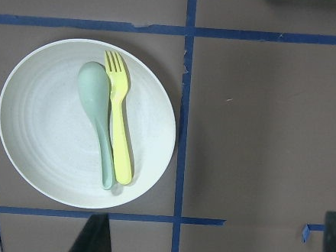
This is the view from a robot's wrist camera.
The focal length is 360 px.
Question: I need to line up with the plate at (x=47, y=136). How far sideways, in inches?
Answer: 7.4 in to the left

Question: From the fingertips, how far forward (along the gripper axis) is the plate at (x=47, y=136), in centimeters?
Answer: approximately 26.6 cm

